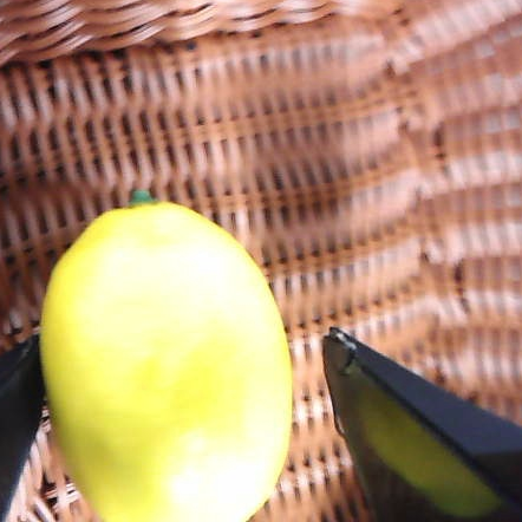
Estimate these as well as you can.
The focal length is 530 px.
Is the separation between the basket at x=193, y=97 and the tool tip below 10 cm? (yes/no) Answer: yes
What's the z-distance of the lemon from the camera? Answer: around 11 cm
